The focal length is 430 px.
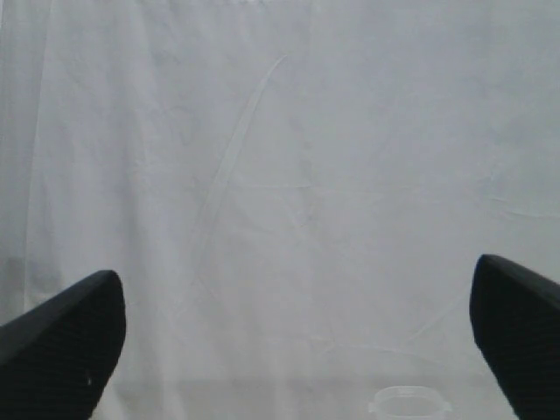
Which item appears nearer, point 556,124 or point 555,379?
point 555,379

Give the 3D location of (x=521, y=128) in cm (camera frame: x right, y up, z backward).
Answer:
(36.9, 9.9, -66.5)

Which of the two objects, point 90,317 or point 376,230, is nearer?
point 90,317

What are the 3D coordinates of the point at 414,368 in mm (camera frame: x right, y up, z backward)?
(215, -280, -692)

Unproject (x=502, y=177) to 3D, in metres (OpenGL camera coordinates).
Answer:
(0.343, 0.024, -0.668)

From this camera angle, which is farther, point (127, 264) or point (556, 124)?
point (127, 264)

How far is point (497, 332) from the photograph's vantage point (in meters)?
0.107

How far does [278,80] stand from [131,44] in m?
0.304

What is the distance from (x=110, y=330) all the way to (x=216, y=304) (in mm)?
683

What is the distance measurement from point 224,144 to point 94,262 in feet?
1.133

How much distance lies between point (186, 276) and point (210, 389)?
0.667 ft

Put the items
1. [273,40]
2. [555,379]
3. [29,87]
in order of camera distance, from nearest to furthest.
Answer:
[555,379]
[273,40]
[29,87]

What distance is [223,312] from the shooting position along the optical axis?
77.0cm

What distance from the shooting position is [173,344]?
0.793m

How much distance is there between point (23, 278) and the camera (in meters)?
0.871

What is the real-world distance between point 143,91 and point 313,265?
1.493 feet

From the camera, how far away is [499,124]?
0.672 metres

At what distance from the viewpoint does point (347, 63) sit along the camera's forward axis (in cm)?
73.2

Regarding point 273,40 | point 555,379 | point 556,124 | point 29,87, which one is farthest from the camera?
point 29,87

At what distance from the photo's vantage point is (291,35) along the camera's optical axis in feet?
2.486

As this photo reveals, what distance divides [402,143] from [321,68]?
18.8 centimetres

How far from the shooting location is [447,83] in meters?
0.692

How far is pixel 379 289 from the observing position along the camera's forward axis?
70.6cm
